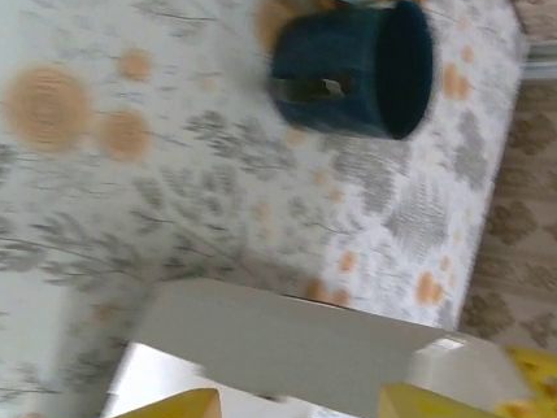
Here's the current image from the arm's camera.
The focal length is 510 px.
(1) Say which is nearer to the lens: point 542,344 or point 322,277. Answer in a sentence.
Solution: Point 322,277 is the nearer one.
(2) Guess how far point 25,81 is from the lens. I need it in m. Tell me briefly.
Solution: 0.237 meters or so.
(3) what depth is point 417,284 at
I need it in m. Answer in a sentence.
Solution: That's 0.578 meters.
